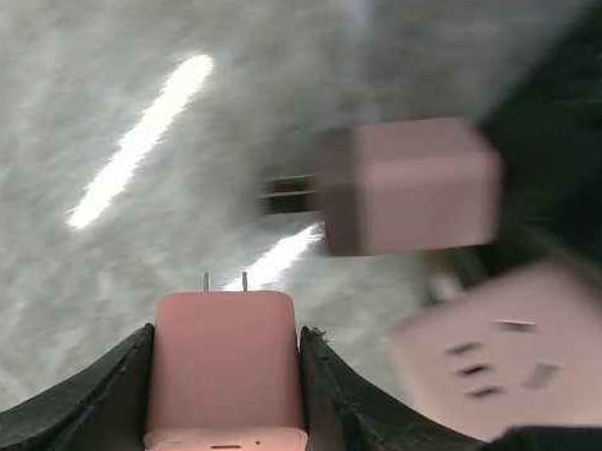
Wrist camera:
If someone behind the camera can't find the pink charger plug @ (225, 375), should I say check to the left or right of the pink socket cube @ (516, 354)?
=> left
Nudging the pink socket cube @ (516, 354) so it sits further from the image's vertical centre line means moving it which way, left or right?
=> right
